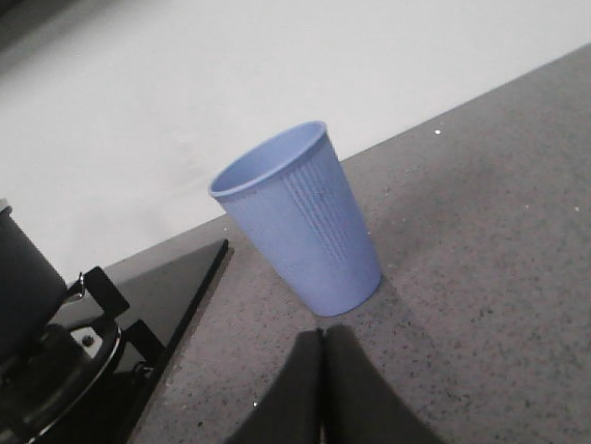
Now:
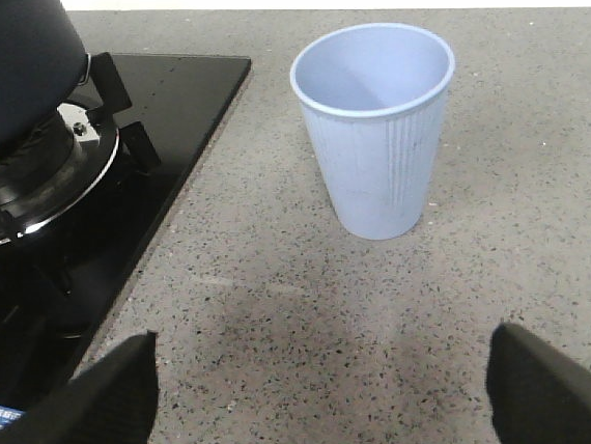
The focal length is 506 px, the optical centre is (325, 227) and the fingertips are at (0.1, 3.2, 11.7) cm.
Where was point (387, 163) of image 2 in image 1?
[305, 219]
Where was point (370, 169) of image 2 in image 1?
[294, 231]
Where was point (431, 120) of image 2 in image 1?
[325, 170]
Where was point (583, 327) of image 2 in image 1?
[550, 293]
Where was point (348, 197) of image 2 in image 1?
[296, 273]
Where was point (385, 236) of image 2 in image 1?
[352, 304]
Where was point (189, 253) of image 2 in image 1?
[182, 395]
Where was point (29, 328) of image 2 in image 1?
out of view
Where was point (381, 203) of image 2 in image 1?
[325, 266]
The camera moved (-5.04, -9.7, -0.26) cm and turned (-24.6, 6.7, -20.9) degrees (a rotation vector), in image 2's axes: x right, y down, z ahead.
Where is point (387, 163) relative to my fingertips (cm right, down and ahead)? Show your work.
Same point in image 1: (305, 219)
Lens distortion: small
Without the rotation = (305, 219) rotated by (24.6, -6.7, 20.9) degrees = (288, -30)
Disparity in y = -30 - 163 = -193 px
Pixels from centre = -30 - 227 = -257 px
Depth = (focal length * move down - pixels from centre * move ahead) / disparity = (506 * (-9.7) - (-257) * (-0.26)) / (-193) = (-4908.2 - 66.82) / (-193) = -4975.02 / (-193) = 25.8 cm
Right of the camera = (x - centre x) * depth / focal length = (387 - 325) * 25.8 / 506 = 3.2 cm
Down from the camera = (y - centre y) * depth / focal length = (163 - 227) * 25.8 / 506 = -3.3 cm
From the fingertips = (right, down, depth) - fingertips = (3.2, -3.3, 25.8) - (0.1, 3.2, 11.7) = (3.1, -6.5, 14.1) cm
Is that point where the fingertips would close? no
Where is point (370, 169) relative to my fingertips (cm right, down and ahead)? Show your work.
Same point in image 1: (294, 231)
Lens distortion: small
Without the rotation = (294, 231) rotated by (24.6, -6.7, 20.9) degrees = (272, -22)
Disparity in y = -22 - 169 = -191 px
Pixels from centre = -22 - 227 = -249 px
Depth = (focal length * move down - pixels from centre * move ahead) / disparity = (506 * (-9.7) - (-249) * (-0.26)) / (-191) = (-4908.2 - 64.74) / (-191) = -4972.94 / (-191) = 26.0 cm
Right of the camera = (x - centre x) * depth / focal length = (370 - 325) * 26.0 / 506 = 2.3 cm
Down from the camera = (y - centre y) * depth / focal length = (169 - 227) * 26.0 / 506 = -3.0 cm
From the fingertips = (right, down, depth) - fingertips = (2.3, -3.0, 26.0) - (0.1, 3.2, 11.7) = (2.2, -6.2, 14.3) cm
Is that point where the fingertips would close? no
